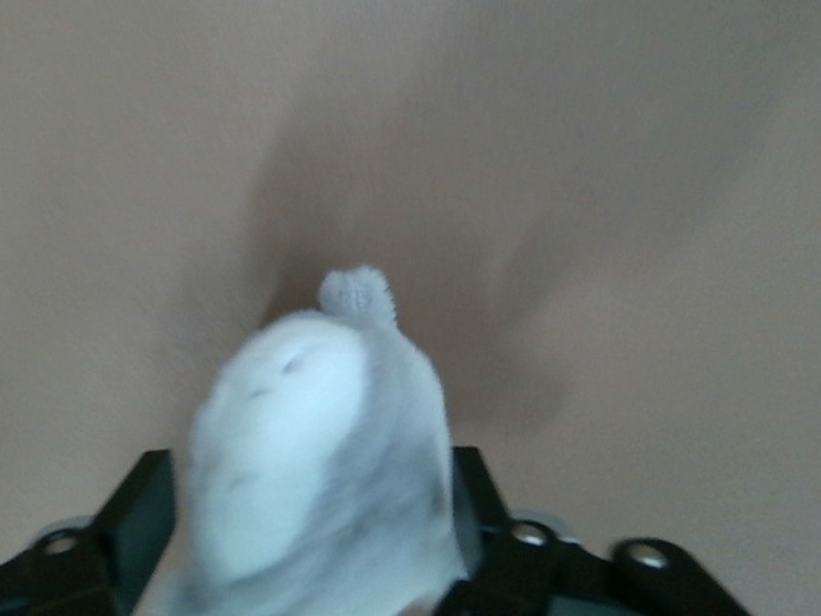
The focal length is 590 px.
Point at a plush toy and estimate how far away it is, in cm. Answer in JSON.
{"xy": [321, 472], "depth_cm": 13.5}
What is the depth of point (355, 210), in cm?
20.8
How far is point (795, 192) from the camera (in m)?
0.201
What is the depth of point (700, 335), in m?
0.214
